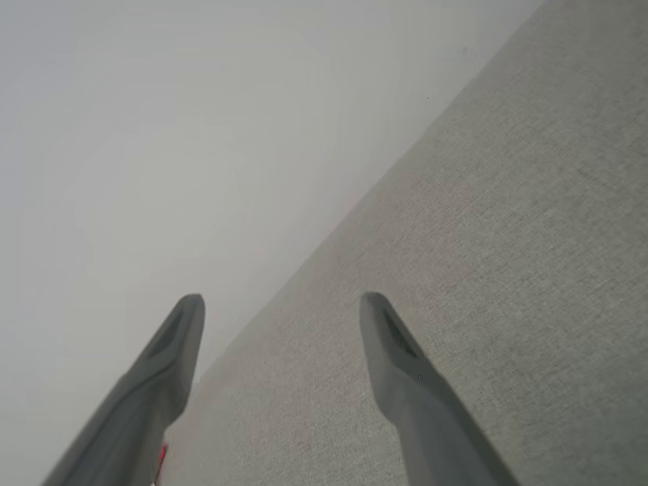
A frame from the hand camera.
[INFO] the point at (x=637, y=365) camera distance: 16.7 cm.
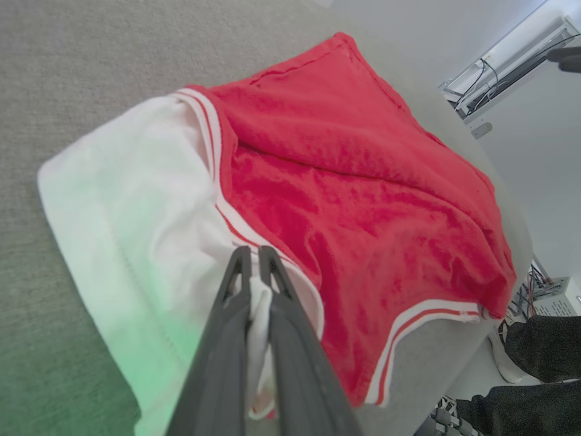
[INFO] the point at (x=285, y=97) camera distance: 18.6 cm.
